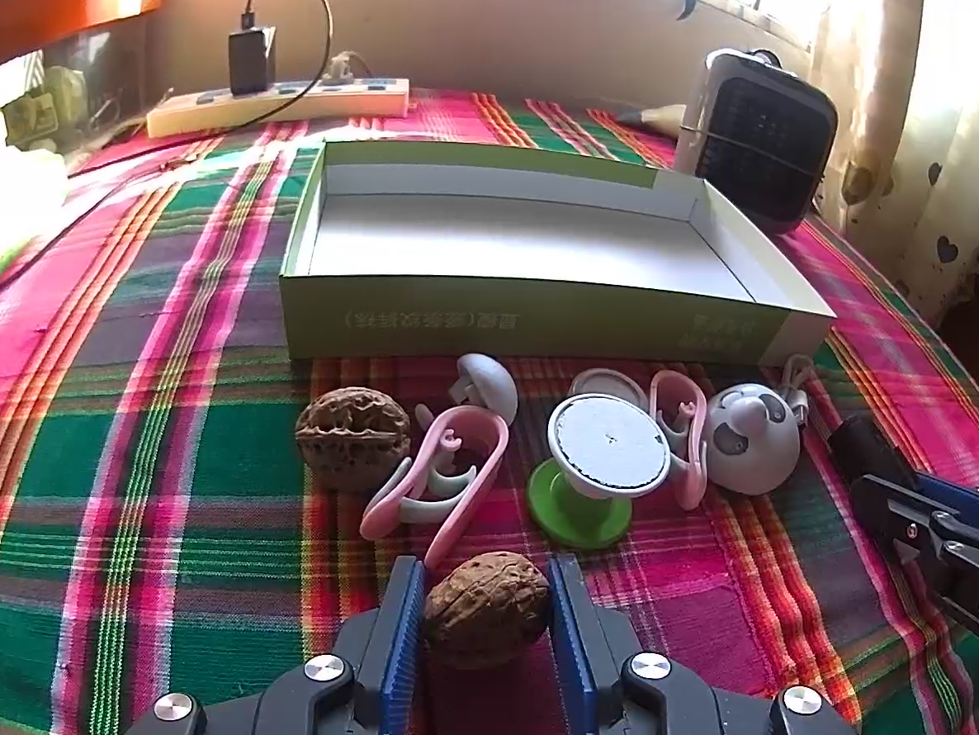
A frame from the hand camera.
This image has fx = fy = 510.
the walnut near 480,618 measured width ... 3.0 cm
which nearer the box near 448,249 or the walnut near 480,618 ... the walnut
